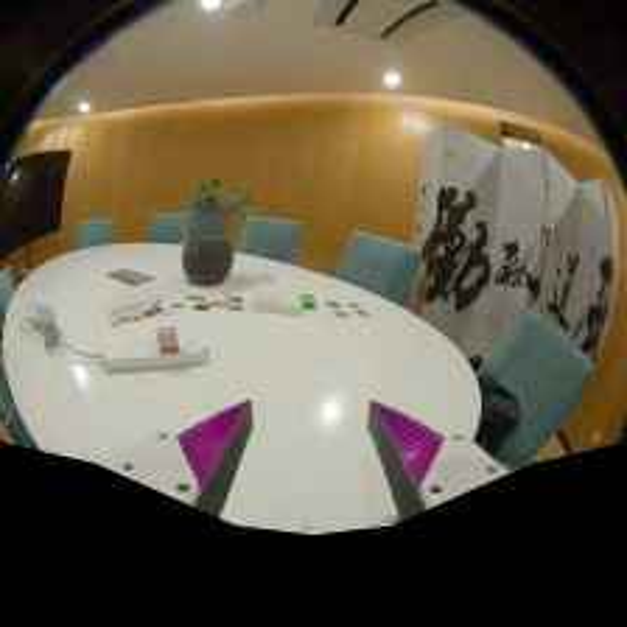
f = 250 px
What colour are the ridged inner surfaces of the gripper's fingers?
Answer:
Purple or magenta
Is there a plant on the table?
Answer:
Yes, a leafy green plant is on the table.
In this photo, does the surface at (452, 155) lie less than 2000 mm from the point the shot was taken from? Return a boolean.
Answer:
true
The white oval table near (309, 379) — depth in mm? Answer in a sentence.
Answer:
The depth at the white oval table near (309, 379) is 454 mm.
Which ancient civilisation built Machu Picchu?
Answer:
Machu Picchu was built by the Inca.
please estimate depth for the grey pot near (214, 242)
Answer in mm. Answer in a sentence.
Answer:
The camera is separated from the grey pot near (214, 242) by 759 mm.
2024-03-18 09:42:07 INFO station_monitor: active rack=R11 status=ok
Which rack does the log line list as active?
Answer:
The active rack is R11.
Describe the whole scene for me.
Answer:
A large table stands in a meeting room, surrounded by padded chairs, with a potted plant, a power strip and various small items on top. A folding screen with large brushed characters stands to the right, and a dark display screen is at the left. Two gripper fingers reach in from the bottom of the view.
